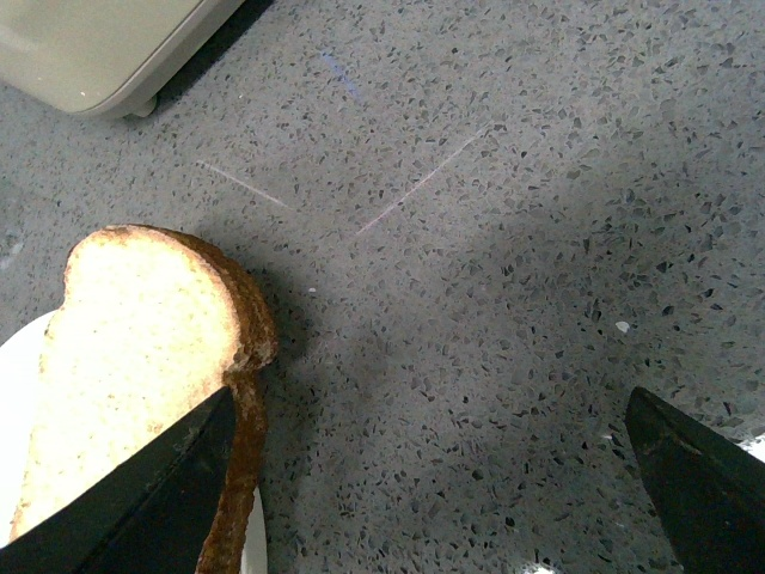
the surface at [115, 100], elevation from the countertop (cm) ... 2.4
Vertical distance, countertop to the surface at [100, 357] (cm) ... 3.2
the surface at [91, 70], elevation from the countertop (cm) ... 3.7
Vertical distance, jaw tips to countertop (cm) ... 3.4
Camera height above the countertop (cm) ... 12.9
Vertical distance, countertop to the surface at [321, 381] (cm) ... 0.0
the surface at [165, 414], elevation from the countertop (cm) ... 3.3
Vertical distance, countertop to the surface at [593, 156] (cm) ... 0.0
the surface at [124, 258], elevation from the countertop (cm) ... 3.7
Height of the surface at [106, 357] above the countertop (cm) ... 3.2
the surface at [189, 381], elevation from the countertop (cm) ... 3.6
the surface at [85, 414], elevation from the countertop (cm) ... 2.9
